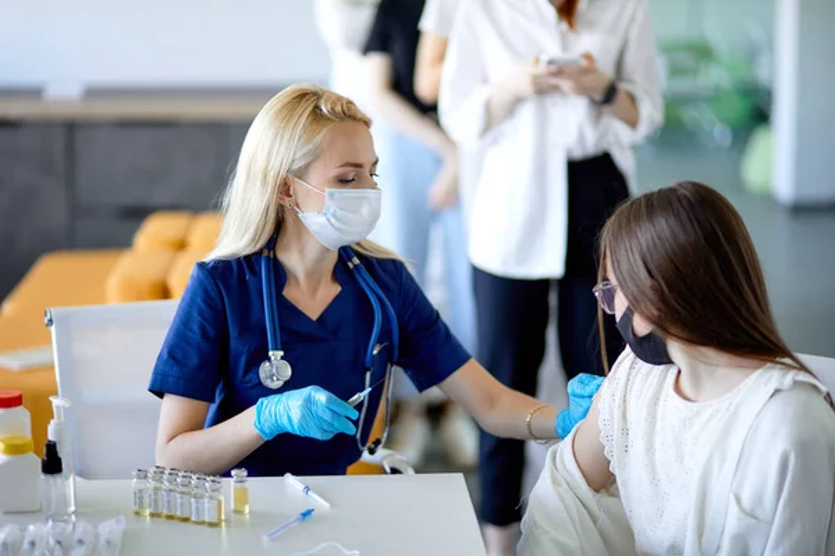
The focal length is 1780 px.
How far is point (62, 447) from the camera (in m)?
2.214
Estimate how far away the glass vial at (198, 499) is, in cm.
217.6
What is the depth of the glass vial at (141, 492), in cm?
221.1
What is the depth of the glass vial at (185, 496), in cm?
218.4
